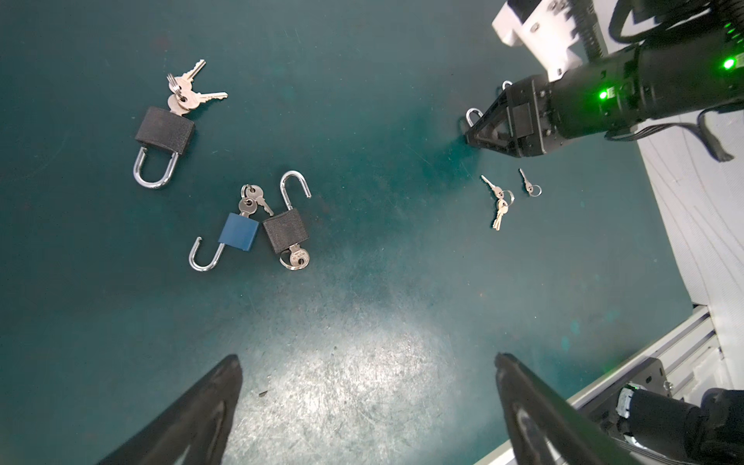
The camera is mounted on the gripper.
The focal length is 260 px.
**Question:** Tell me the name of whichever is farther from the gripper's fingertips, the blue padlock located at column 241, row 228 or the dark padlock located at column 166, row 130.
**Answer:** dark padlock

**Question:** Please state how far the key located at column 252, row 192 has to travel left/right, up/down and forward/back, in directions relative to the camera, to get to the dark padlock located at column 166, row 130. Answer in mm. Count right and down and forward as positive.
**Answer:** [-56, -43, -24]

